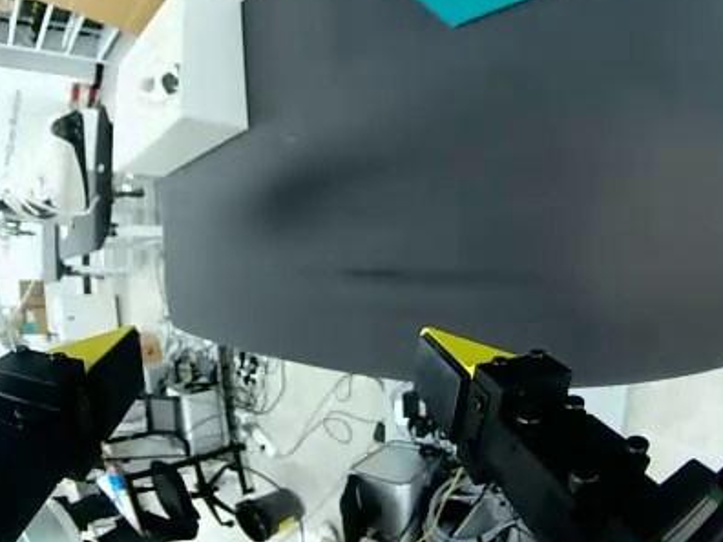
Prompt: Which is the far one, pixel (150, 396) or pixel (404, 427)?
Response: Pixel (150, 396) is more distant.

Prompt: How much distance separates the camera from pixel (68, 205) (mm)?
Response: Around 336 millimeters.

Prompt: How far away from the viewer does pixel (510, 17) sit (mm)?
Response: 342 millimeters, roughly.

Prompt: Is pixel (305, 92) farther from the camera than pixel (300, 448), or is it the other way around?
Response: pixel (300, 448)

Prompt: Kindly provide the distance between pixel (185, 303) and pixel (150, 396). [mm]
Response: That's roughly 1336 millimeters.

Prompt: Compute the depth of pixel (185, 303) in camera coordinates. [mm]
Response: 825 millimeters.

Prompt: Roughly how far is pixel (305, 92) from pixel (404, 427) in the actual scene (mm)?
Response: About 1093 millimeters.

